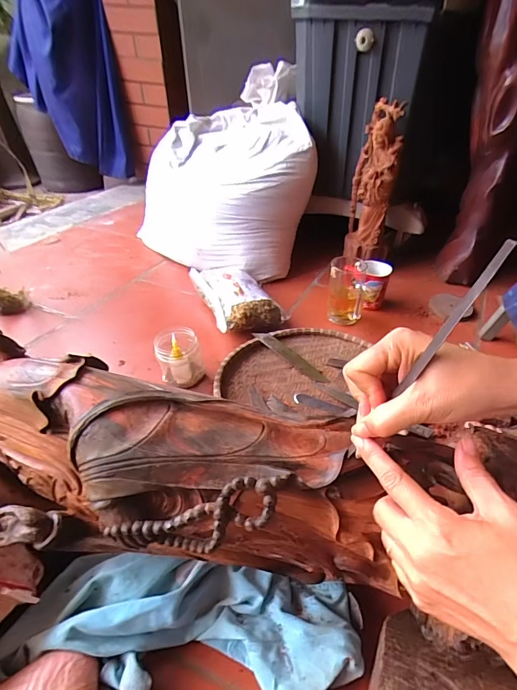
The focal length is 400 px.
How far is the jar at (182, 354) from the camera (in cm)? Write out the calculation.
Edge pixels: (172, 329), (190, 388)
Real span: about 10.7 cm
Span in pixels = sqrt((190 - 172)^2 + (388 - 329)^2) = 62 px
Depth = focal length * real span / span in pixels = 400 * 10.7 / 62 = 69.0 cm
